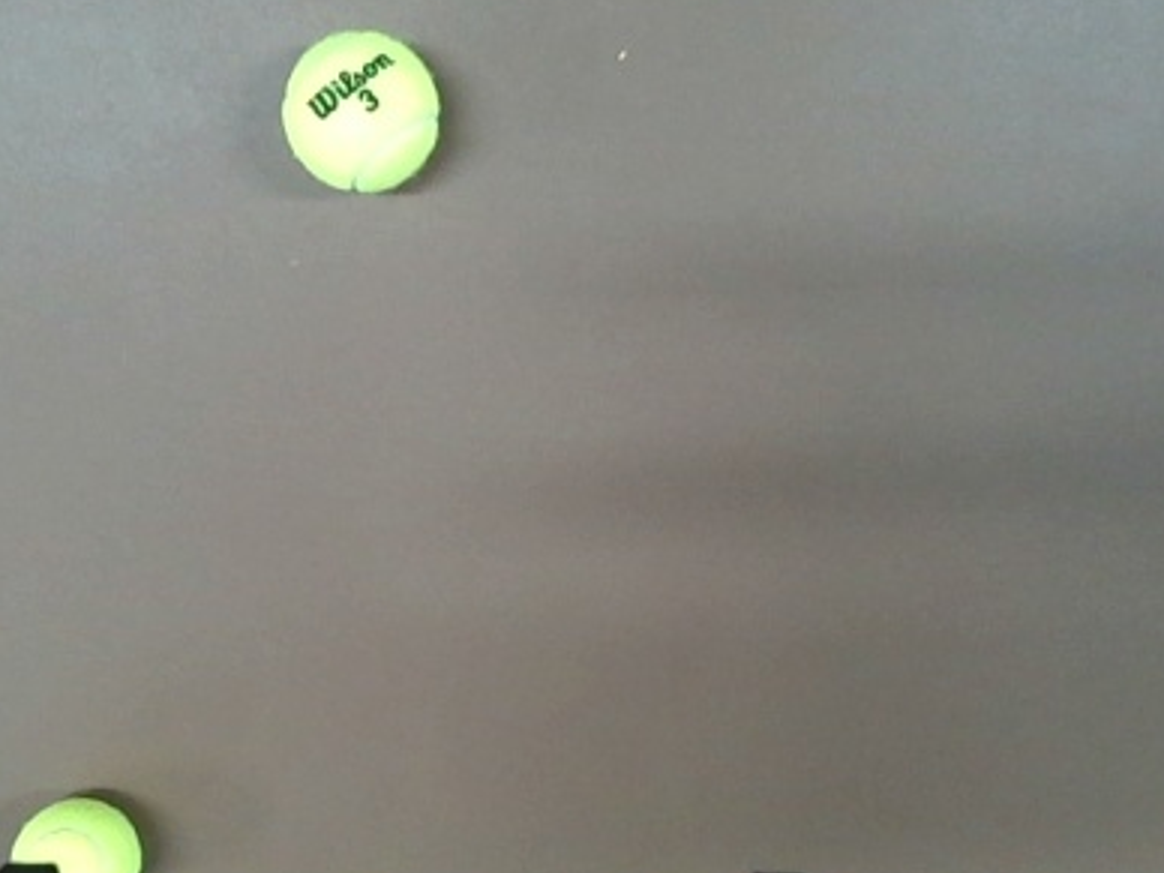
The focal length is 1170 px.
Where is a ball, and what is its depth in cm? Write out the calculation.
Position in the image: (361, 94)
Endpoints: (361, 31), (361, 190)
Size in pixels = 190 - 31 = 159 px
Physical size ≈ 6.6 cm
Distance from the camera = focal length × physical size / size in pixels = 1170 × 6.6 / 159 = 48.6 cm
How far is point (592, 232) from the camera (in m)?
0.563
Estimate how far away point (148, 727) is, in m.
0.638
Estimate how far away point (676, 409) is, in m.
0.589
